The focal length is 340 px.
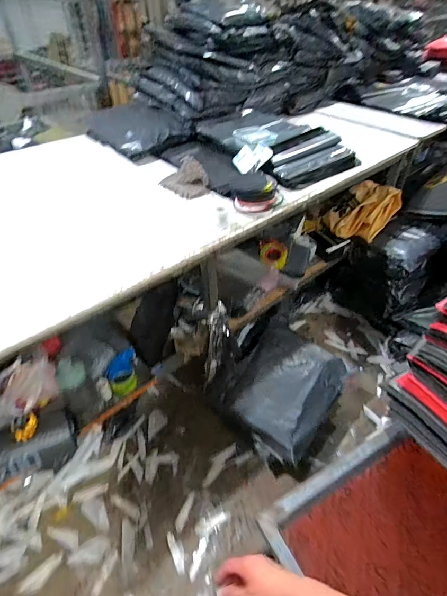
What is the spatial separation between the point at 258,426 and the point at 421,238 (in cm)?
113.2

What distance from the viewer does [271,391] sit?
49.52 inches

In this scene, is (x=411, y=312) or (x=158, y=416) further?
(x=411, y=312)

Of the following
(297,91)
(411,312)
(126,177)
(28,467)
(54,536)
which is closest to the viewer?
(28,467)

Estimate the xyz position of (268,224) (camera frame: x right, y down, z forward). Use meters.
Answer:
(0.150, -0.246, 1.131)

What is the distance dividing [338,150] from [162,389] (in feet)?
4.00

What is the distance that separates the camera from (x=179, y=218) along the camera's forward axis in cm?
114.4

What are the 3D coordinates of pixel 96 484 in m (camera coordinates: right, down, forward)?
(-0.463, 0.677, 1.228)

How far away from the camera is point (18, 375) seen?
995 mm

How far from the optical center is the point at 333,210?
1.67 meters

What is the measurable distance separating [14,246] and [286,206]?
874mm

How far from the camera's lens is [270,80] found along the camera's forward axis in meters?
1.64

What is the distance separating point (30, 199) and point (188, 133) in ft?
2.33

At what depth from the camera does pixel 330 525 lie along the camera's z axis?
949 mm

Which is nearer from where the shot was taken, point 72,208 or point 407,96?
point 72,208

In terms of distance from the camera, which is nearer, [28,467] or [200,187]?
[28,467]

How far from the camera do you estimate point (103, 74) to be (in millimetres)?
1711

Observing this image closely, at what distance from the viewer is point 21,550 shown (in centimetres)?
108.6

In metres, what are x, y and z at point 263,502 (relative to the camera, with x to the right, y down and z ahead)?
(0.142, 0.725, 1.200)

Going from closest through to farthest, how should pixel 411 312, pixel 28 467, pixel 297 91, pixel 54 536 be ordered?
pixel 28 467
pixel 54 536
pixel 411 312
pixel 297 91

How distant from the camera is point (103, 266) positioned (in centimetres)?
100.6

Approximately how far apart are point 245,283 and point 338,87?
1.44 m

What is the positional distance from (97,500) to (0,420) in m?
0.48
